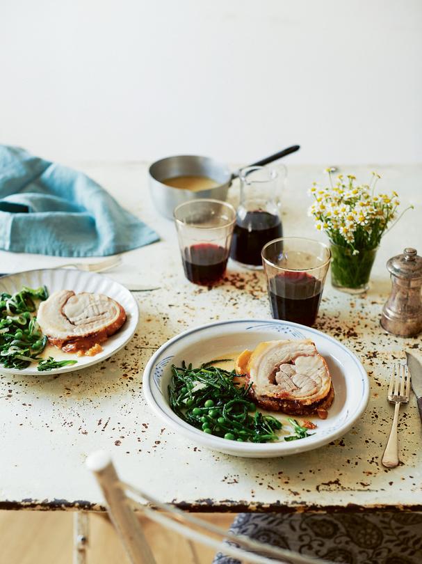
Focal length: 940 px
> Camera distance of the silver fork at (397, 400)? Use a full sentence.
Seen from the camera, the silver fork at (397, 400) lies at a depth of 110 cm.
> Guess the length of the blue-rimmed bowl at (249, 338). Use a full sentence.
Measured along its longest side, the blue-rimmed bowl at (249, 338) is about 27 cm.
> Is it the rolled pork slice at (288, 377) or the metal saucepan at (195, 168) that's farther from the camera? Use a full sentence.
Of the rolled pork slice at (288, 377) and the metal saucepan at (195, 168), the one with the larger depth is the metal saucepan.
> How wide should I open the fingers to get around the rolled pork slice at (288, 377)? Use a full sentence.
Edge to edge, the rolled pork slice at (288, 377) spans 12 cm.
